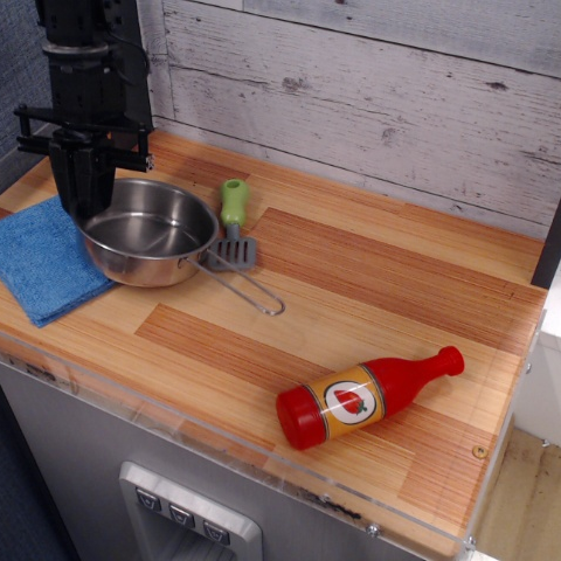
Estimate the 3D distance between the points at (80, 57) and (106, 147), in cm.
6.1
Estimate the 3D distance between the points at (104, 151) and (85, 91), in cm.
4.0
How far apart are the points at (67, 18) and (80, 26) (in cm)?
0.9
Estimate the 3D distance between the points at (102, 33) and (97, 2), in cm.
1.8
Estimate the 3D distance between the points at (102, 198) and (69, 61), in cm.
9.5
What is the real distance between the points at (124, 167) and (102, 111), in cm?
4.0
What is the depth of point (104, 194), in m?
0.495
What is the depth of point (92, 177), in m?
0.466
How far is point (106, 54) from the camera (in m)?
0.449
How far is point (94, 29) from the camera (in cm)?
43.8
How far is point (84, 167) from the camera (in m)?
0.465
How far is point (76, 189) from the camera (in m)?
0.490
